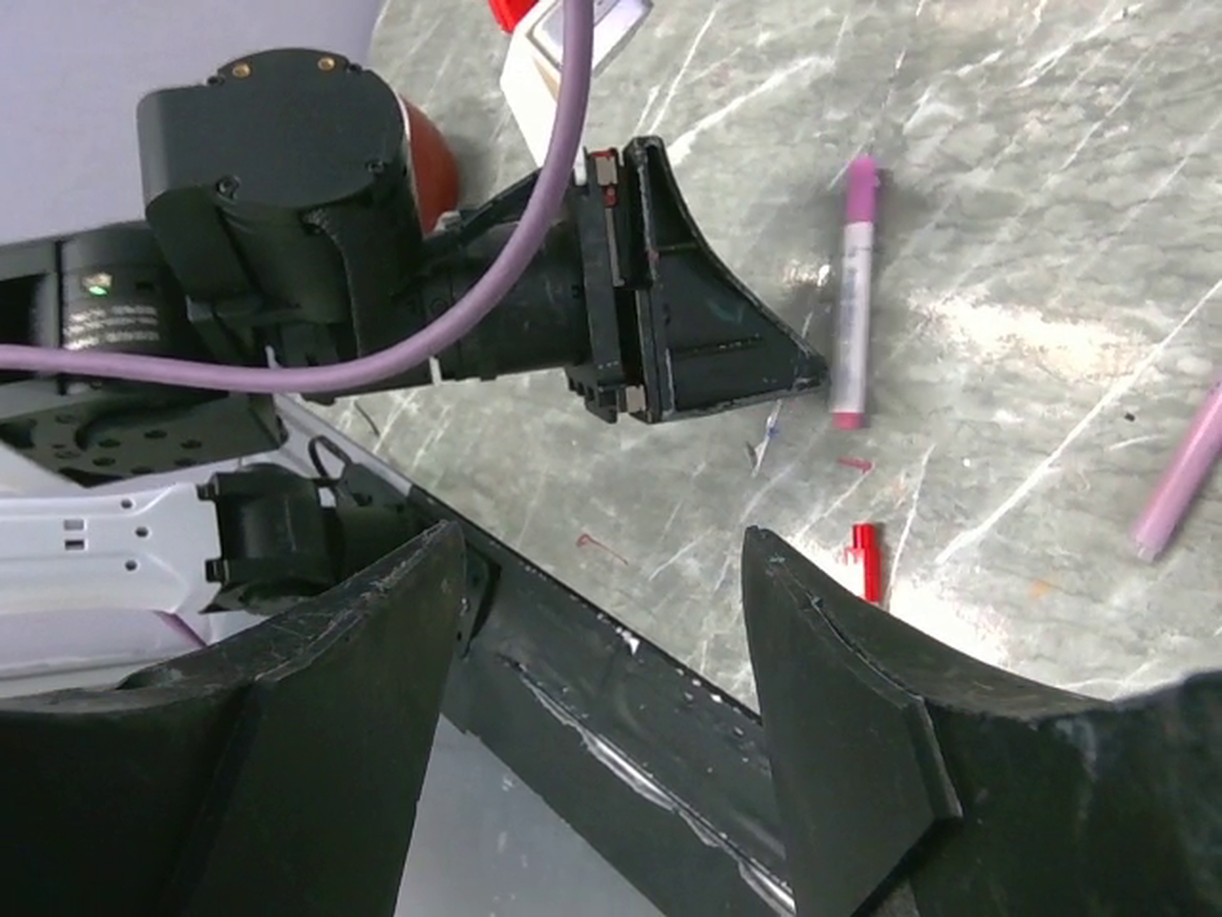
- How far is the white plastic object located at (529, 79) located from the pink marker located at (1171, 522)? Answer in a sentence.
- The direct distance between the white plastic object located at (529, 79) and the pink marker located at (1171, 522) works out to 27.3 cm.
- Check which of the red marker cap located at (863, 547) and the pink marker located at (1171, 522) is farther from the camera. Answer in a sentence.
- For the red marker cap located at (863, 547) versus the pink marker located at (1171, 522), the deeper object is the red marker cap.
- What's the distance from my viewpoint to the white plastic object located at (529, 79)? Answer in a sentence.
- The white plastic object located at (529, 79) sits 26.5 cm from the camera.
